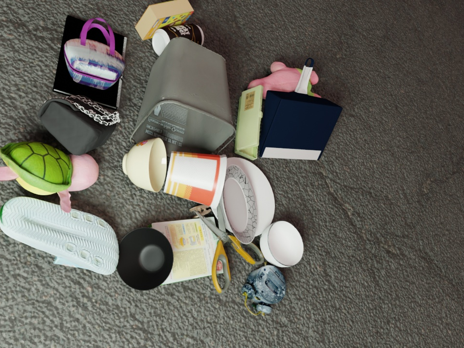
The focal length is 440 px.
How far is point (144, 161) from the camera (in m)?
0.931
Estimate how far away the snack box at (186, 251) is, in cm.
98.7
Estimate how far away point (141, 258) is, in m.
0.880
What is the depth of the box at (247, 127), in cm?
120.1
